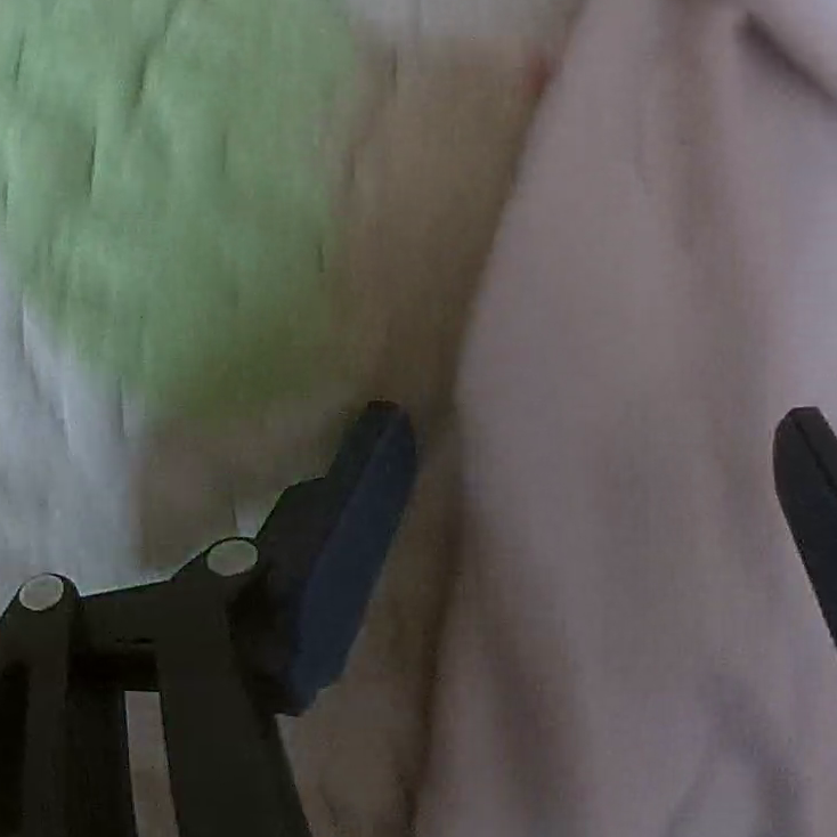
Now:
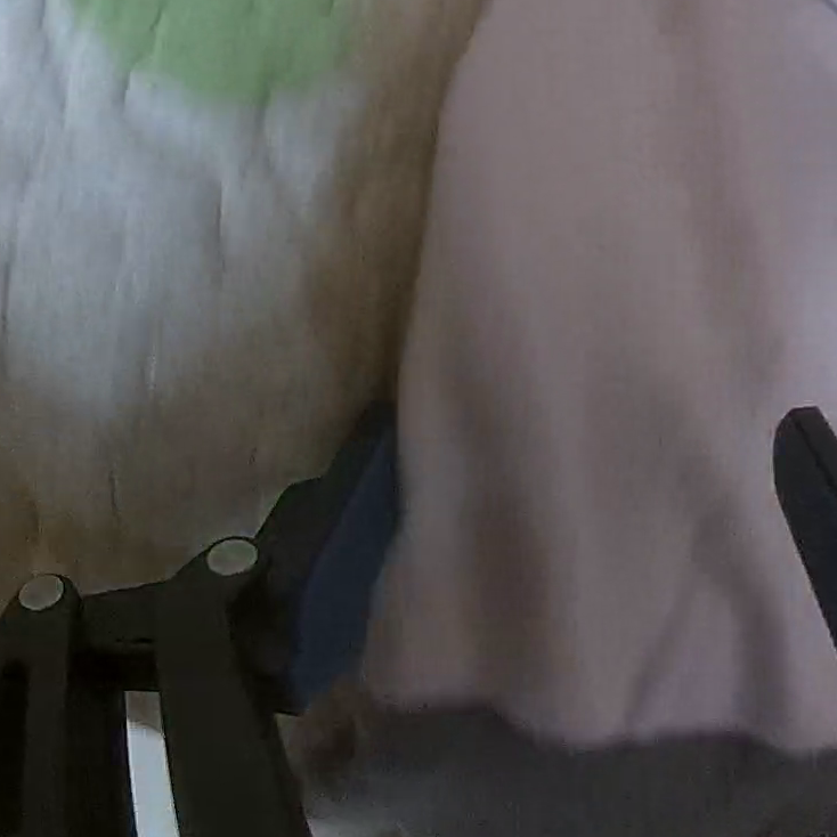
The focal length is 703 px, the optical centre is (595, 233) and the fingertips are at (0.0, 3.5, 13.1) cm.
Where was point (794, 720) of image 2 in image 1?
out of view
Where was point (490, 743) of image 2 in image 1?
out of view
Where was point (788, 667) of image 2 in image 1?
[802, 809]
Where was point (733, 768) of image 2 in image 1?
out of view
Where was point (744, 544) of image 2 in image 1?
[759, 719]
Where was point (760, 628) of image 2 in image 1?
[776, 780]
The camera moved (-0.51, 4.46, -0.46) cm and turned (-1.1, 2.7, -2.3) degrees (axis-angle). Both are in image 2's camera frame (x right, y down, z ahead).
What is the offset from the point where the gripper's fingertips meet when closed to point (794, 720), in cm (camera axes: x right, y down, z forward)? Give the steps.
In image 1: out of view, so can't triangulate
Depth by eye ≈ 14.1 cm
Right of the camera ≈ 5.0 cm
Down from the camera ≈ 12.3 cm
Offset = (right, down, depth) - fingertips = (5.0, 12.3, 14.1) - (0.0, 3.5, 13.1) = (5.0, 8.8, 1.0) cm
Between the fingers? no
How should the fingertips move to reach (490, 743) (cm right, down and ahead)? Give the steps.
In image 1: out of view, so can't triangulate
Depth by eye ≈ 10.5 cm
Right of the camera ≈ -2.0 cm
Down from the camera ≈ 9.5 cm
Offset = (right, down, depth) - fingertips = (-2.0, 9.5, 10.5) - (0.0, 3.5, 13.1) = (-2.0, 6.0, -2.6) cm
Between the fingers? no
